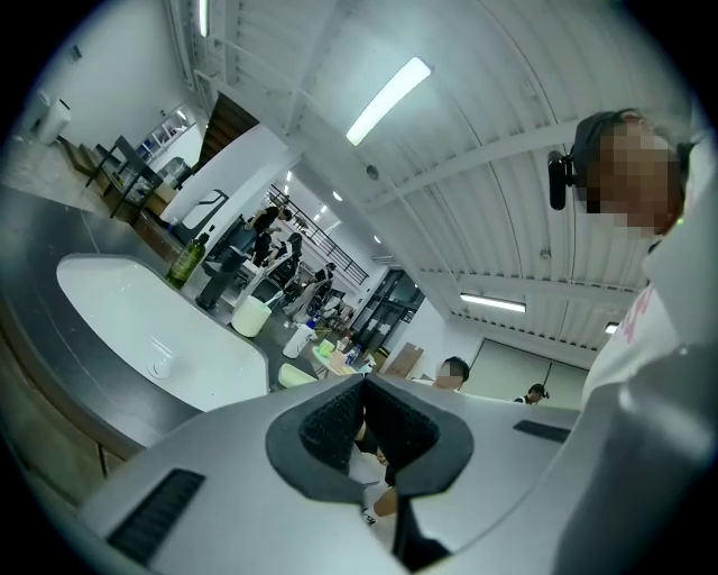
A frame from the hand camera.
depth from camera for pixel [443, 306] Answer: Around 4.38 m.
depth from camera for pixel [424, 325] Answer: Around 5.00 m.
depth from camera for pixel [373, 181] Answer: Around 2.39 m.
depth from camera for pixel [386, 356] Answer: Around 5.20 m.
